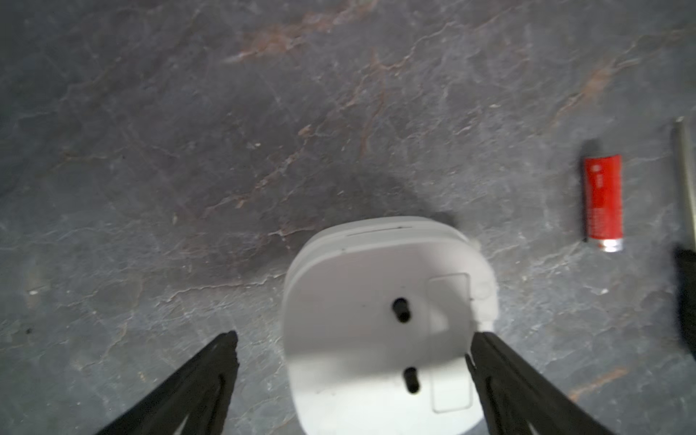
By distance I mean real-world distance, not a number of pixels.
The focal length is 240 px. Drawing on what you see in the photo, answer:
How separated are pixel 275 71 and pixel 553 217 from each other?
0.16 metres

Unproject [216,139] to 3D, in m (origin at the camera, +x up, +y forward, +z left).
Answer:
(0.032, 0.117, 0.065)

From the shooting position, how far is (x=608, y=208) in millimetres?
124

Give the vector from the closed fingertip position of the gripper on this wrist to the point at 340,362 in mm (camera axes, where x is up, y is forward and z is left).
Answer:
(-6, 2, 4)

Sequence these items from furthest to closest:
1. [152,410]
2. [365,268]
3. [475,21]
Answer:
[475,21] → [365,268] → [152,410]

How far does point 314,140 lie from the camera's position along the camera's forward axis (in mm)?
120

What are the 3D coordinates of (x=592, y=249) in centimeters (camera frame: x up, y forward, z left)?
(-2.1, 14.1, -14.1)

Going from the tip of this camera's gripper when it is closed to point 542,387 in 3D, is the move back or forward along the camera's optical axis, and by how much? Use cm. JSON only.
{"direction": "back", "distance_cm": 2.9}

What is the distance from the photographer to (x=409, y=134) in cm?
12.3

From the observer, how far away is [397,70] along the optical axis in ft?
0.39

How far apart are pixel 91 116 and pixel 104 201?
1.45 inches

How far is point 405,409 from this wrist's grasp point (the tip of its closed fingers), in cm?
3.7

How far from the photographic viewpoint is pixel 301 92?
117 millimetres

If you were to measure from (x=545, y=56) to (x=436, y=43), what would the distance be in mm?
57

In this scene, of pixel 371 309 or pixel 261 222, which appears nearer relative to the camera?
pixel 371 309

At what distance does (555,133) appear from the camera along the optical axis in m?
0.13

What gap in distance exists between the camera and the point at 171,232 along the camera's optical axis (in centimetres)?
12.3

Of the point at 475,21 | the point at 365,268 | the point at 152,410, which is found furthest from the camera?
the point at 475,21

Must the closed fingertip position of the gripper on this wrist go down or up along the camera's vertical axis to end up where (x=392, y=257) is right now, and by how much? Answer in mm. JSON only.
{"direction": "up", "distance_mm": 34}

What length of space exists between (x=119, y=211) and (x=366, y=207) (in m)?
0.12

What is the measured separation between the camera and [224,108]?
0.12 meters

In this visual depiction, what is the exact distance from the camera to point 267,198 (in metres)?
0.12

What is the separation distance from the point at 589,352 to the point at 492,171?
0.13m

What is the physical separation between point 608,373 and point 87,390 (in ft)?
1.02

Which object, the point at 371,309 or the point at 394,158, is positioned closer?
the point at 371,309

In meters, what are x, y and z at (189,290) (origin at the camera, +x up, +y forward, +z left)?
(-0.039, 0.128, 0.085)

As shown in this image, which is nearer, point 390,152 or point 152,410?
point 152,410
